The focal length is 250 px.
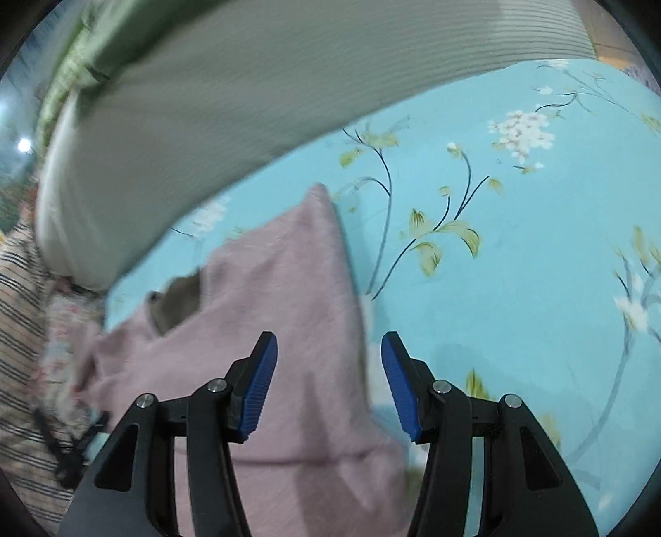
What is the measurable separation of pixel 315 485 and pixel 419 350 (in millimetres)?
113

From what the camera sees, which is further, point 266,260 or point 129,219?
point 129,219

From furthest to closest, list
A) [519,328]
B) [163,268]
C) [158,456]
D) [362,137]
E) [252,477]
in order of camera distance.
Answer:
1. [163,268]
2. [362,137]
3. [252,477]
4. [519,328]
5. [158,456]

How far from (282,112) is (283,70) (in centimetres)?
6.1

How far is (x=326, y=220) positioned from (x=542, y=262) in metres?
0.168

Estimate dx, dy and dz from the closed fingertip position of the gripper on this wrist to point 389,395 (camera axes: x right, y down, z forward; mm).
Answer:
(35, 34, 3)

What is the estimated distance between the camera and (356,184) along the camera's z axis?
22.7 cm

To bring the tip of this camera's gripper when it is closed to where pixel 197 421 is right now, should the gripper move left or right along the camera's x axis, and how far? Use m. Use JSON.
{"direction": "left", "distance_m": 0.038}

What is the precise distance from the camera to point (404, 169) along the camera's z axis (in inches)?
8.14

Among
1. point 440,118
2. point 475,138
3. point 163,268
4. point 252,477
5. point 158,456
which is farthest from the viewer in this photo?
point 163,268

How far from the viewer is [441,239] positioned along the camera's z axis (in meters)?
0.162

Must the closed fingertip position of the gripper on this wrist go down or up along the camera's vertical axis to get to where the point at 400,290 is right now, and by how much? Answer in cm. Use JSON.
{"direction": "up", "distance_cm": 2.6}

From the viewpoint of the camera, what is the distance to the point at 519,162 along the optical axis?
0.500 ft

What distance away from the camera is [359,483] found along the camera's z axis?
110 millimetres

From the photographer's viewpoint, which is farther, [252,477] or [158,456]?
[252,477]

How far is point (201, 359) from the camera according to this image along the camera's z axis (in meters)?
0.230

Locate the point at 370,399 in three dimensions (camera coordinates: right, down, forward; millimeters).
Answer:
(25, 75, 136)

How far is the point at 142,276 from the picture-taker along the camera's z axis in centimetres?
37.7

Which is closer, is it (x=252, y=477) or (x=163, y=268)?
(x=252, y=477)

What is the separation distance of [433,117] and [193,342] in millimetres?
366

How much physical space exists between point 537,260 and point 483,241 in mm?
41

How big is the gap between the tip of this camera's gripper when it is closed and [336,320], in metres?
0.038

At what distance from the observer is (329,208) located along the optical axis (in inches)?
8.40

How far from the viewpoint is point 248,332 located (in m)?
0.213

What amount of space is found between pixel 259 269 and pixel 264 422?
14.0cm

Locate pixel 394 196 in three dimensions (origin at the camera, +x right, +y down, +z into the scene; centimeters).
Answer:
(5.5, -6.4, 19.9)

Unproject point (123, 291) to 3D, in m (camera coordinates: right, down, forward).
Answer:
(-0.433, 0.037, 0.407)
